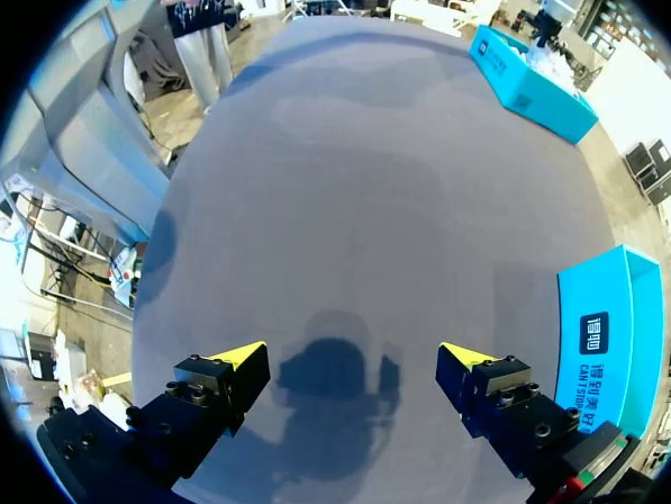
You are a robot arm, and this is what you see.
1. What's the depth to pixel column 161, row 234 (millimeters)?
285 millimeters
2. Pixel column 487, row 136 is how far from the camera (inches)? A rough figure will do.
13 inches
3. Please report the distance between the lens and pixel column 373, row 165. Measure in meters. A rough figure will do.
0.31 meters
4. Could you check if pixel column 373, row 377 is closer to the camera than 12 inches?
Yes
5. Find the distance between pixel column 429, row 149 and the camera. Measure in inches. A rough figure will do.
13 inches
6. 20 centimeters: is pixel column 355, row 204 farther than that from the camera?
Yes
